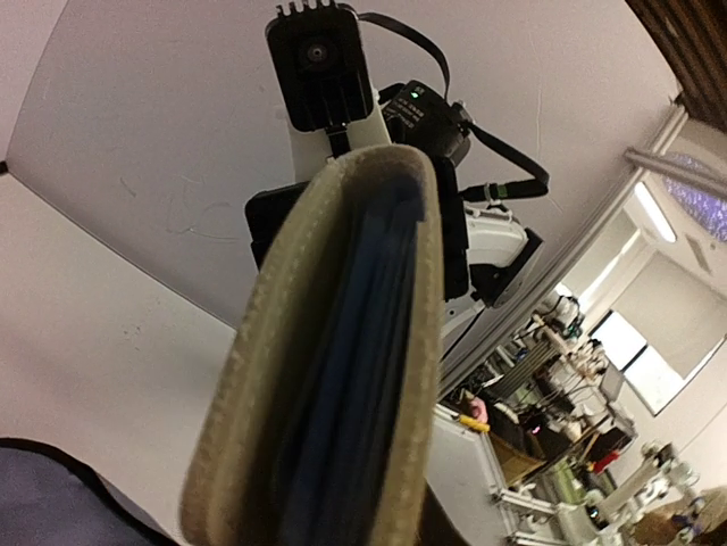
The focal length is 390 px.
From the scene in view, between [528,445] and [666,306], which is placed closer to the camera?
[528,445]

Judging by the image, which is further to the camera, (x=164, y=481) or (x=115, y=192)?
(x=115, y=192)

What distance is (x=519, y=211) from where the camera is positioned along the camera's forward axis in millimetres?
653

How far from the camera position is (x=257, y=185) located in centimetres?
62.0

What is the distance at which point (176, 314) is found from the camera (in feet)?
2.029

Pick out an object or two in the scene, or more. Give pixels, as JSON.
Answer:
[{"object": "case", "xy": [329, 374]}]

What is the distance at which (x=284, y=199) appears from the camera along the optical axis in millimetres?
159

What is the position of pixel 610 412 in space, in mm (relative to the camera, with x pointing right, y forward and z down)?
(1526, 1840, 869)

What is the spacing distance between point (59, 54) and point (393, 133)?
69.0cm

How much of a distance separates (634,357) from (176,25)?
5580mm

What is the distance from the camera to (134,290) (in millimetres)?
587

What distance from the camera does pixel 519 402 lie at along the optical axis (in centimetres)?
280.0

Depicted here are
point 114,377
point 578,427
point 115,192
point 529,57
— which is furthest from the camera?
point 578,427

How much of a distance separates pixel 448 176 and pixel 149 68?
592 mm

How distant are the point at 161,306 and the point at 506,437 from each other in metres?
1.633

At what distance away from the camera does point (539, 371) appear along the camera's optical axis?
3.015 metres

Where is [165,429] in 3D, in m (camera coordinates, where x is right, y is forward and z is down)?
(-0.245, 0.432, 0.212)

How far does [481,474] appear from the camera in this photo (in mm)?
784
